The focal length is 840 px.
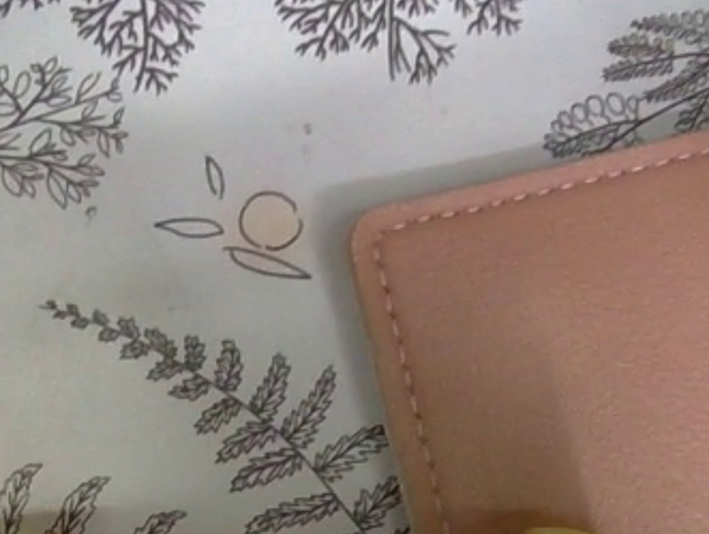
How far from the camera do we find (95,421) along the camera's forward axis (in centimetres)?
9.7

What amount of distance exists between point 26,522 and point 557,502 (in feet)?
0.206

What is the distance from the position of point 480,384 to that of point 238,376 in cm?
2.9

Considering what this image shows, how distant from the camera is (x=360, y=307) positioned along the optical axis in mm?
101

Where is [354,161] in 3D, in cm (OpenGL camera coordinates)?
(0.0, 1.3, -10.2)

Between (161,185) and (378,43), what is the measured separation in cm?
3.2

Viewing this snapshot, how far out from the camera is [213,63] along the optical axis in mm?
100

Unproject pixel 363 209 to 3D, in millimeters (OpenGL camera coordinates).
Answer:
(1, 7, -102)

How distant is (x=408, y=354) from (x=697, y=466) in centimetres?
3.7

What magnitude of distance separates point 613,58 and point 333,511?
0.066 m

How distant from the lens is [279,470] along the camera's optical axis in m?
0.100

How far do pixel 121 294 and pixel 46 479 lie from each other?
2.3 centimetres

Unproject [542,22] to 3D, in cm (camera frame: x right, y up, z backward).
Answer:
(2.3, 3.1, -10.7)

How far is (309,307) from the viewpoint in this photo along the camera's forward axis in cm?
10.1

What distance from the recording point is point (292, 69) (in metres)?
0.102

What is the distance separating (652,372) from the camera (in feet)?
0.336

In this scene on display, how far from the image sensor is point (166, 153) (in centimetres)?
9.9

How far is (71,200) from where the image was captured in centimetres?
9.7
